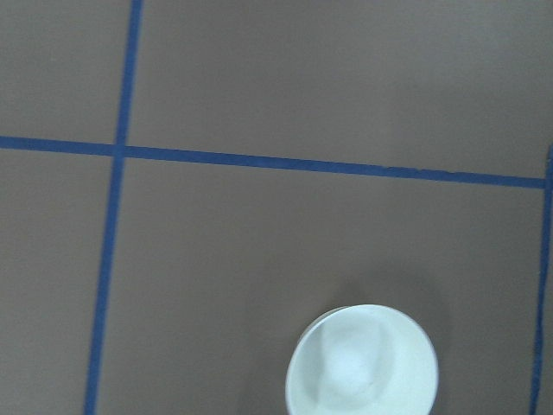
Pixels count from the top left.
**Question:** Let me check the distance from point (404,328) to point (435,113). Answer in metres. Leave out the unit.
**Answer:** 0.178

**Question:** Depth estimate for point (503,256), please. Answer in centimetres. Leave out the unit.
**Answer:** 34.7

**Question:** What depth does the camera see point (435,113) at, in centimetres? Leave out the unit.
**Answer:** 33.2

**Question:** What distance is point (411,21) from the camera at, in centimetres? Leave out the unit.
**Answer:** 32.7

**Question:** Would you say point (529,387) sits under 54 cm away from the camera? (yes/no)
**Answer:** yes

